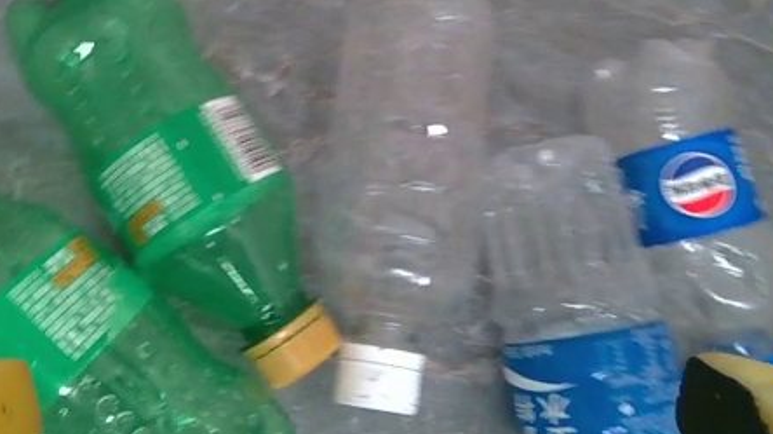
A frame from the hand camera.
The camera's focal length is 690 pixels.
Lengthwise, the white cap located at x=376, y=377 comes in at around twenty-nine millimetres.
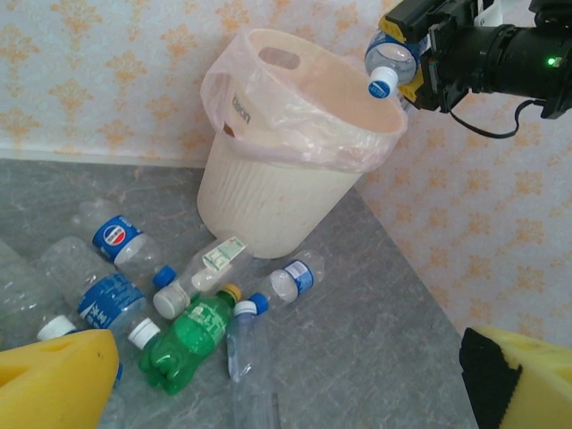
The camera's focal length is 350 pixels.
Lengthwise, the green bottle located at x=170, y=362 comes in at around one hundred sixty millimetres.
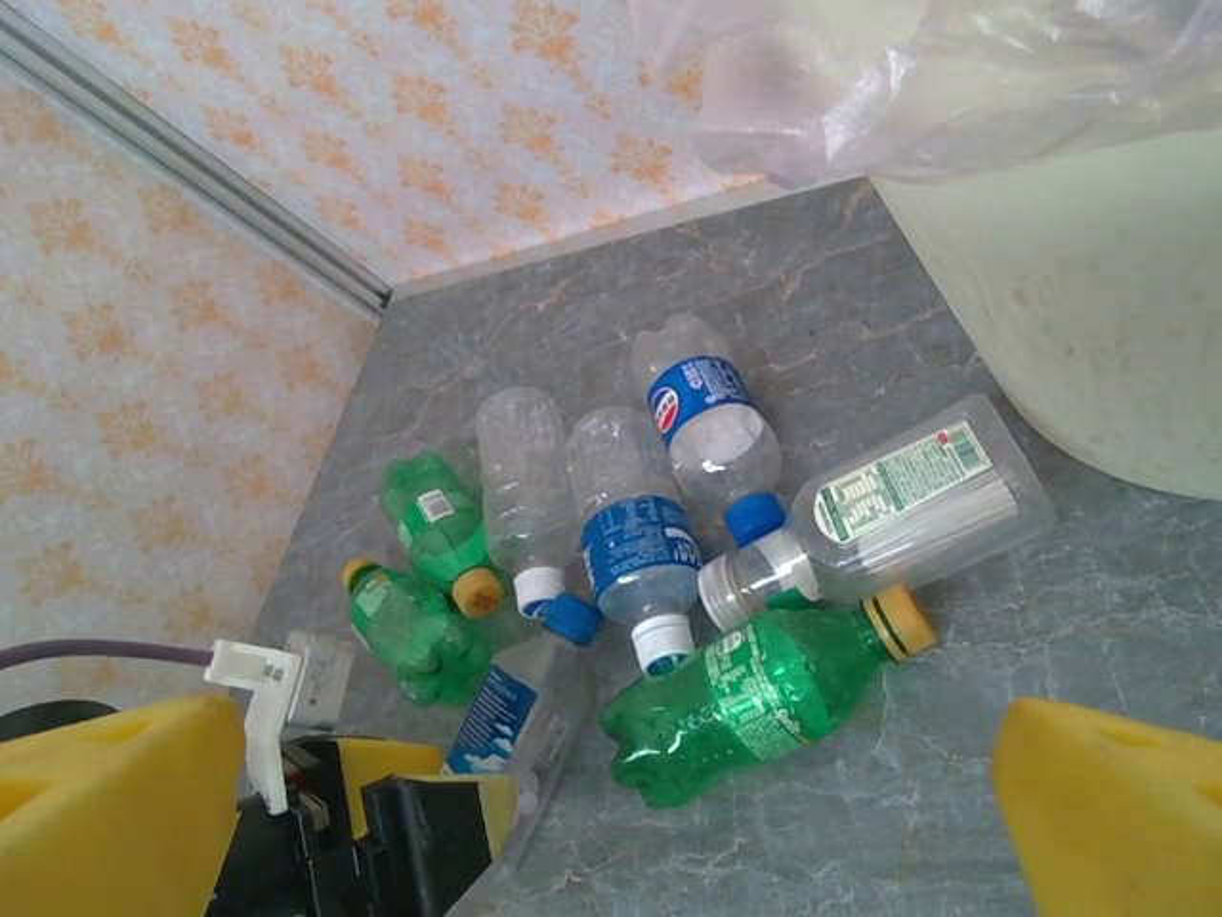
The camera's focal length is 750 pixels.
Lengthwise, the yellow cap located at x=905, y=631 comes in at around twenty-nine millimetres.
